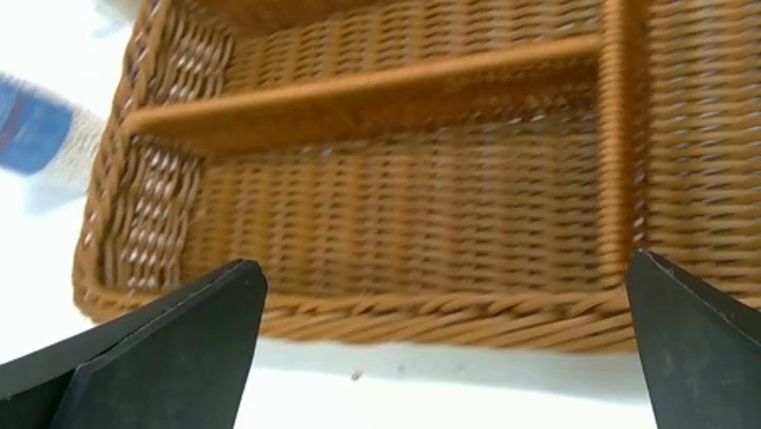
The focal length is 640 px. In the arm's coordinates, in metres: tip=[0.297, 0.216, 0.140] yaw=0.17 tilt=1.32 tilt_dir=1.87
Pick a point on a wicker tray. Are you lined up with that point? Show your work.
Wicker tray: at (406, 91)
Spot straight below the gripper: (539, 318)
Error right in the image ≈ -0.056 m
Error up in the image ≈ 0.102 m
Image right, in the arm's axes = (cos(yaw), sin(yaw)) = (cos(0.17), sin(0.17)) = (0.986, 0.169)
Image up, in the arm's axes = (-sin(yaw), cos(yaw)) = (-0.169, 0.986)
Move = error right × image right + error up × image up = -0.056 × (0.986, 0.169) + 0.102 × (-0.169, 0.986) = (-0.072, 0.091) m
Goal = tip + move = (0.297, 0.216) + (-0.072, 0.091) = (0.225, 0.307) m
Distance to move = √((-0.072)² + 0.091²) = 0.116 m
Lined up (within 0.02 m)? 0.116 ≥ 0.02, so no
